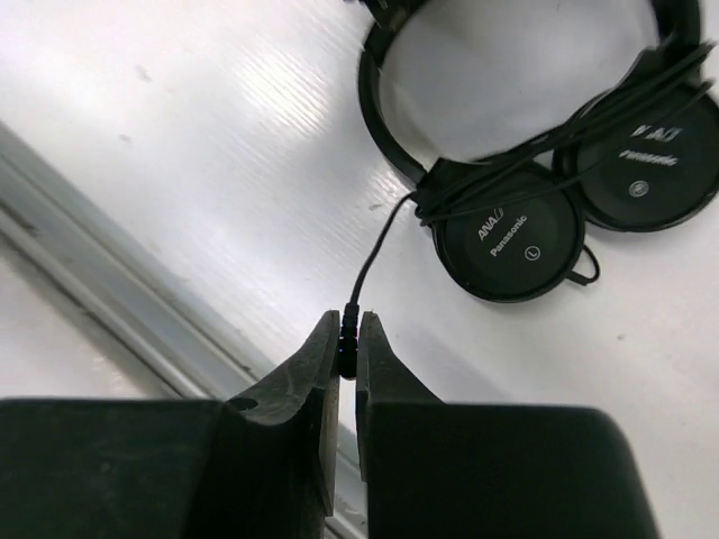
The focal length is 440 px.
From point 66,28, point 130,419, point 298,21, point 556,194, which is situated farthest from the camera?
point 66,28

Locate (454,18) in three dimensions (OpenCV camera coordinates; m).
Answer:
(0.045, -0.131, 0.232)

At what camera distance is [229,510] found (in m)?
0.037

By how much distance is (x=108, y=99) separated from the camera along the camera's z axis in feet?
0.873

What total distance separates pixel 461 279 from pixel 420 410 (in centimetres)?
18.0

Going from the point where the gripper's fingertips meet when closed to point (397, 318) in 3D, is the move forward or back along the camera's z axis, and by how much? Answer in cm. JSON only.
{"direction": "forward", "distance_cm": 9.4}

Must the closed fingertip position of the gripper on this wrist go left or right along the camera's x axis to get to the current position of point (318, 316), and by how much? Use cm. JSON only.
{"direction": "left", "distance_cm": 2.3}

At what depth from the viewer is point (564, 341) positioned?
22.9 centimetres

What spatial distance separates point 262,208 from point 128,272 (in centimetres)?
9.6

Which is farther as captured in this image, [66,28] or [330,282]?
[66,28]

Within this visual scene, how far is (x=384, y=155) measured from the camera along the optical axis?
0.725 ft

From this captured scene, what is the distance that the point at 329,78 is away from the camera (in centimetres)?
24.4

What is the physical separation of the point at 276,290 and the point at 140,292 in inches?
3.49

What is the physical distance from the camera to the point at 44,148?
0.901 ft

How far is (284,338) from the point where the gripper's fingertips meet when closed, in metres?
0.115

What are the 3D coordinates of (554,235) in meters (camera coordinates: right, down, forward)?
(0.083, -0.014, 0.197)

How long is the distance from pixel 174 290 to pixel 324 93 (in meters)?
0.145

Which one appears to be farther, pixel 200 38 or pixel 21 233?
pixel 21 233

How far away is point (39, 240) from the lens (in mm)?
279

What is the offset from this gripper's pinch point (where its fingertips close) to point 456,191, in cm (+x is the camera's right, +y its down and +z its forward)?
(4.6, -5.3, 5.2)

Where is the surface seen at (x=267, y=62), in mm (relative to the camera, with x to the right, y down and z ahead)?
(-58, -116, 249)

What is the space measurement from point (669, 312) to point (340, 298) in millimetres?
170

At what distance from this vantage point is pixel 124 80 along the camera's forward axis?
0.866 ft

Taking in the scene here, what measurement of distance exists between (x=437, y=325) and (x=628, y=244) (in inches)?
4.16

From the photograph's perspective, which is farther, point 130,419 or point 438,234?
point 438,234

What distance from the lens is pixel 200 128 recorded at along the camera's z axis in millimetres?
257

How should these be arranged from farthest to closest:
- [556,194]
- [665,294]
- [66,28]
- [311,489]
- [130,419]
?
[66,28], [665,294], [556,194], [311,489], [130,419]
